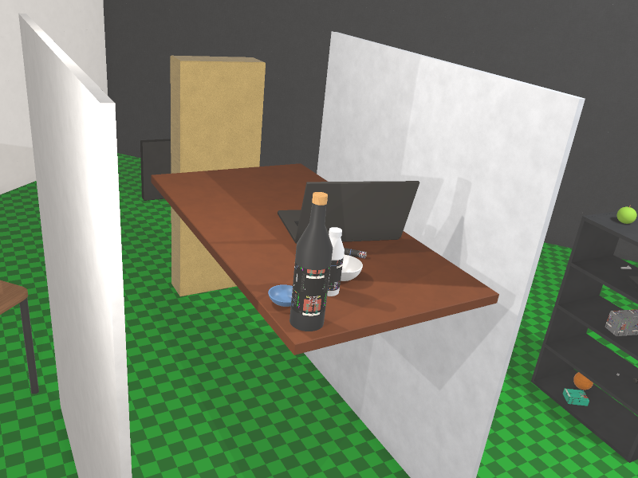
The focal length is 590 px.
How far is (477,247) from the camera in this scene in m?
1.67

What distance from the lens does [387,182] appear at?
1.60 meters

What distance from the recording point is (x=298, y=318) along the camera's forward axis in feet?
4.13

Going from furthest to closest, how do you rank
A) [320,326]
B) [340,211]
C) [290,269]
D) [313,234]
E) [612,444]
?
1. [612,444]
2. [340,211]
3. [290,269]
4. [320,326]
5. [313,234]

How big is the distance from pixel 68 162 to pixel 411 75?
1078mm

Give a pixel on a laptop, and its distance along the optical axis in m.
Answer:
[356, 209], 1.629 m

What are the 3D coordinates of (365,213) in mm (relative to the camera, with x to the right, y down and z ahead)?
(131, -73, 1648)

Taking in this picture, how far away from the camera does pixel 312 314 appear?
124.9 centimetres

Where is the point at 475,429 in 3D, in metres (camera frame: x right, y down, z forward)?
(0.474, 0.578, 1.780)

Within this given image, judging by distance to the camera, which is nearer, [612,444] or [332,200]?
[332,200]

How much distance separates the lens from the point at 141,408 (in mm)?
2295

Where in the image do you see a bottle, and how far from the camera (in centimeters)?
(312,270), 120.3 centimeters

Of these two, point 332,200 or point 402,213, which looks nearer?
point 332,200

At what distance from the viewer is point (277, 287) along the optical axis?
1.38 metres

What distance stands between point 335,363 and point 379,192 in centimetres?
109.4

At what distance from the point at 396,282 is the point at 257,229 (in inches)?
17.98

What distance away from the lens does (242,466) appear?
2082mm

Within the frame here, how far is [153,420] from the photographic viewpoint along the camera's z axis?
2243 millimetres

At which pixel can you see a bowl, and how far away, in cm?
(281, 295), 138.2 cm

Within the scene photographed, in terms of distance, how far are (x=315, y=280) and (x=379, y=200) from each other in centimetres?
49.0
